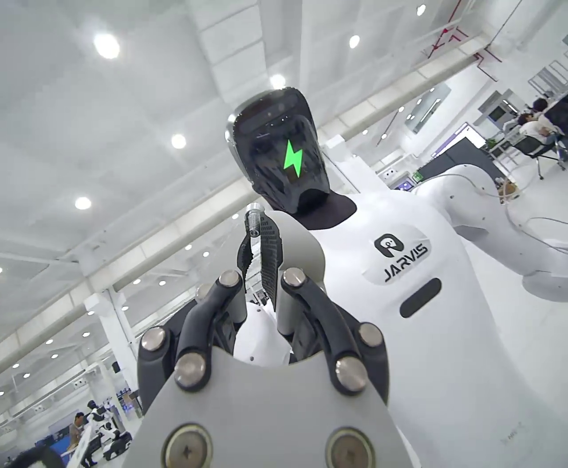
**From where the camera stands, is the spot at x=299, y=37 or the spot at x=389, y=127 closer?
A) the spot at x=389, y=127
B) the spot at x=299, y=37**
B)

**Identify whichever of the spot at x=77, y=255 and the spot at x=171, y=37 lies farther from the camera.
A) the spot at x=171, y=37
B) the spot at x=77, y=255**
B)

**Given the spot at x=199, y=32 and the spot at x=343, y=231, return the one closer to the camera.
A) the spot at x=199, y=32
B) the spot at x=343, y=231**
B)

